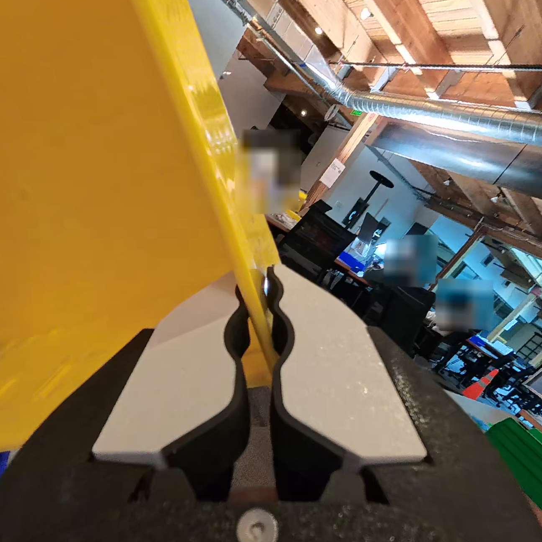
Input: Roughly how far is the point at (503, 435) from the point at (92, 161) in the actual scene, in inches?
Output: I'd say 48.3 inches.
Input: Let me know the depth of the point at (408, 413). In inches, please.
Output: Estimated at 2.8 inches.
Input: please estimate depth for the point at (132, 292)
In inches, please.
Output: The depth is 8.6 inches.
